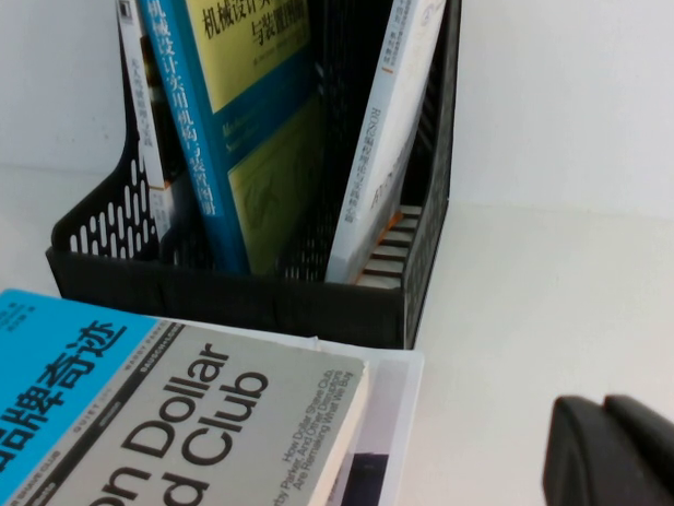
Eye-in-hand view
how far apart the surface at x=423, y=236 and the book at x=385, y=133
A. 0.095 m B. 0.047 m C. 0.024 m D. 0.012 m
Answer: A.
Work out which of the book at x=385, y=133 and the surface at x=333, y=467 is closer to the camera.
A. the surface at x=333, y=467 B. the book at x=385, y=133
Answer: A.
I'm trying to figure out if the surface at x=603, y=69 or the surface at x=117, y=483 is closer to the camera. Which?
A. the surface at x=603, y=69 B. the surface at x=117, y=483
Answer: B.
Which has the lower depth value, the surface at x=121, y=139 or the surface at x=40, y=305?
A. the surface at x=121, y=139 B. the surface at x=40, y=305
Answer: B.
Please report the distance between the lens and the surface at x=203, y=290.
A. 1.341 m B. 0.443 m C. 0.641 m D. 0.927 m
Answer: B.
Would you say the surface at x=423, y=236 sits under 0.7 m away from the camera?
A. Yes B. No
Answer: A.
Please determine how far apart the surface at x=203, y=290 and the surface at x=333, y=467 are.
A. 0.177 m B. 0.111 m
Answer: A.
